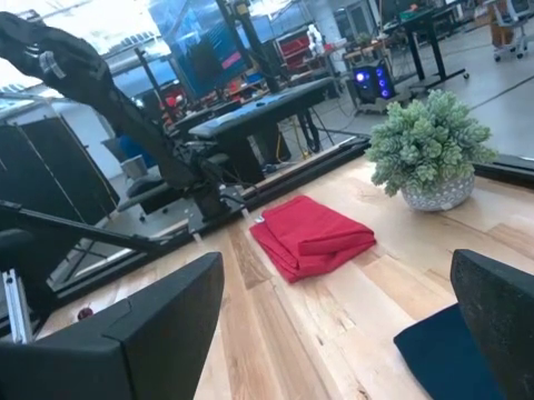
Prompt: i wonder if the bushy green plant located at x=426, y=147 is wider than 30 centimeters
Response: No.

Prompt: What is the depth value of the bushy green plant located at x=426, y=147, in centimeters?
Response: It's about 40.1 centimeters away.

